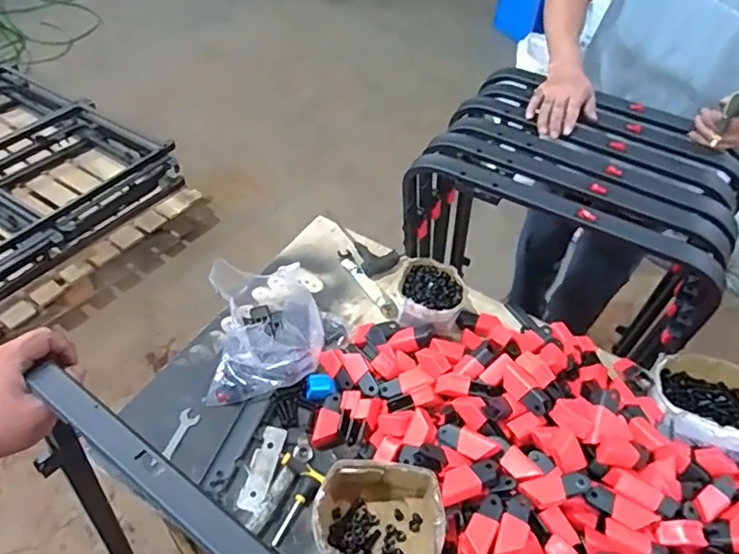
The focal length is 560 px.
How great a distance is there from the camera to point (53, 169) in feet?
7.261

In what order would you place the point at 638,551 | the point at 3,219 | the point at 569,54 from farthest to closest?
the point at 3,219 → the point at 569,54 → the point at 638,551

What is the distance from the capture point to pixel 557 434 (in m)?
0.756

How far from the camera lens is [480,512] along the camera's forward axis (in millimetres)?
705

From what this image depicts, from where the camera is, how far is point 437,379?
2.778 ft

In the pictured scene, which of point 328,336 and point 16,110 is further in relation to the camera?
point 16,110

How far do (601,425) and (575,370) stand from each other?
0.467 feet

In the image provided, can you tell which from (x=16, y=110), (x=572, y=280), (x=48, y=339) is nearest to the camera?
(x=48, y=339)

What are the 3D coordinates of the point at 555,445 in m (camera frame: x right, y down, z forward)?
(0.251, 0.227, 0.746)

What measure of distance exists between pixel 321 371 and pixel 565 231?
3.391ft

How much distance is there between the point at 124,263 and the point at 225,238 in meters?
0.398

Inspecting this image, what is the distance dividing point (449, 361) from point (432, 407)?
0.082 meters

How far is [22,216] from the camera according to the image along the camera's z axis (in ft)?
6.311

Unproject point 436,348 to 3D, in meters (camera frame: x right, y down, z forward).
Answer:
(0.109, 0.117, 0.903)

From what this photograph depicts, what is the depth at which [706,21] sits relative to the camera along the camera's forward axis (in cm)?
104.2

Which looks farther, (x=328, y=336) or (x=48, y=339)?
(x=328, y=336)

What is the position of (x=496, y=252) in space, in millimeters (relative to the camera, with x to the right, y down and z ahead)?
(465, -87, 2042)

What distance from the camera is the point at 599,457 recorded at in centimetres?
73.7

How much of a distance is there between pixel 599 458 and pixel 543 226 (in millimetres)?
999

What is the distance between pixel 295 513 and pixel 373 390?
207mm

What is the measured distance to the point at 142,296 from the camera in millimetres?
1975

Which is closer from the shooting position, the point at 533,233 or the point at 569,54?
the point at 569,54

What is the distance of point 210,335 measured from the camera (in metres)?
0.942
